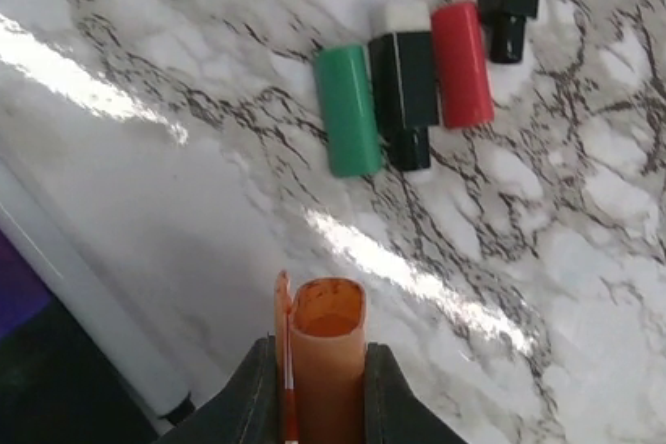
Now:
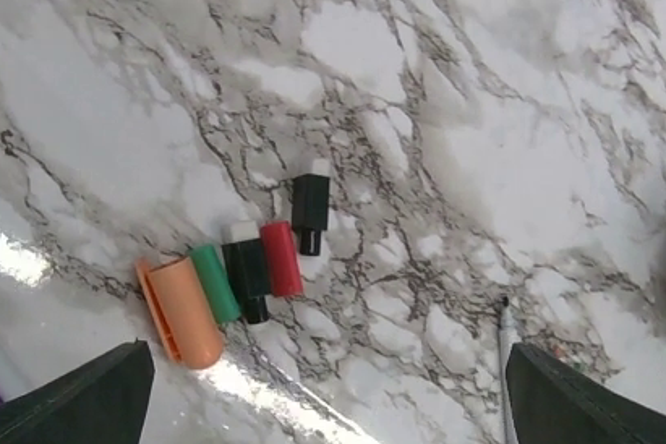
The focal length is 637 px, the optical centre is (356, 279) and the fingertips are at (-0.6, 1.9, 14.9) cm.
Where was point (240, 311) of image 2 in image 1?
[388, 152]
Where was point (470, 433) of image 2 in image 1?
out of view
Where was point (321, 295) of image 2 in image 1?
[517, 130]
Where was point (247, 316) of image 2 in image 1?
[399, 160]
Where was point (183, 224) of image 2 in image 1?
[308, 6]
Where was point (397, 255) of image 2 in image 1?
[634, 69]
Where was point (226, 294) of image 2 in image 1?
[369, 123]
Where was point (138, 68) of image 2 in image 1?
out of view
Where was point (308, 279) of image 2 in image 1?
[499, 103]
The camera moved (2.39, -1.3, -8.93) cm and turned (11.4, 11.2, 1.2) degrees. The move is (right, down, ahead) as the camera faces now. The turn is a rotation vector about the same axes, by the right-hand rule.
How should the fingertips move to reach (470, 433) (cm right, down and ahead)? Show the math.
Same point in image 1: out of view, so can't triangulate
Depth ≈ 32.2 cm
Right of the camera = (x − centre x) × depth ÷ focal length = (470 − 356) × 32.2 ÷ 637 = 5.8 cm
Down from the camera = (y − centre y) × depth ÷ focal length = (433 − 279) × 32.2 ÷ 637 = 7.8 cm
Offset = (right, down, depth) − fingertips = (5.8, 7.8, 32.2) − (-0.6, 1.9, 14.9) = (6.4, 5.9, 17.3) cm
If I closed now, would that point be between the fingertips? no
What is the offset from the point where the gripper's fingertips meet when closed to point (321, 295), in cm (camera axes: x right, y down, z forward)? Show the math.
Same point in image 1: (517, 130)
Lens distortion: small
With the camera's turn undone = (517, 130) rotated by (-11.4, -11.2, -1.2) degrees = (385, 260)
Shift in x = 385 − 321 = 64 px
Pixels from centre = 385 − 356 = 29 px
Depth = (focal length × move right − pixels from centre × move ahead) ÷ shift = (637 × 2.39 − 29 × (-8.93)) ÷ 64 = (1522.43 − (-258.97)) ÷ 64 = 1781.4 ÷ 64 = 27.8 cm
Right of the camera = (x − centre x) × depth ÷ focal length = (321 − 356) × 27.8 ÷ 637 = -1.5 cm
Down from the camera = (y − centre y) × depth ÷ focal length = (295 − 279) × 27.8 ÷ 637 = 0.7 cm
Offset = (right, down, depth) − fingertips = (-1.5, 0.7, 27.8) − (-0.6, 1.9, 14.9) = (-0.9, -1.2, 12.9) cm
If I closed now, would that point be between the fingertips? no
